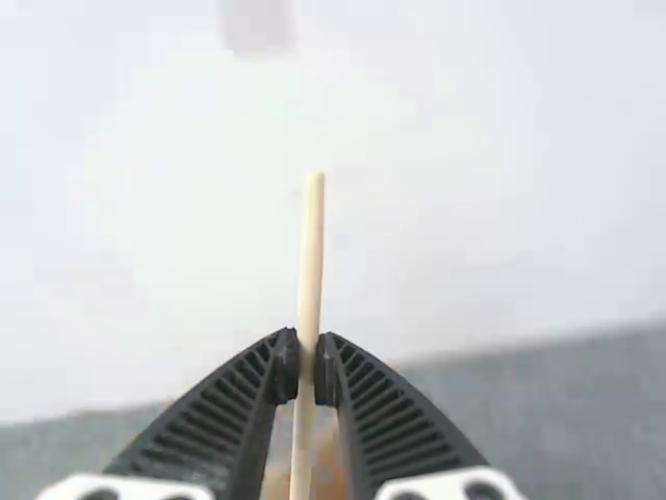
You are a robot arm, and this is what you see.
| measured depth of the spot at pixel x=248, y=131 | 41.9 cm |
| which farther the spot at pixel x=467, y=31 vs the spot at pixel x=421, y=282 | the spot at pixel x=421, y=282 |
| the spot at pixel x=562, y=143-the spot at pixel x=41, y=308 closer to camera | the spot at pixel x=562, y=143 |
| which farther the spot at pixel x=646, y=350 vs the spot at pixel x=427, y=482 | the spot at pixel x=646, y=350 |
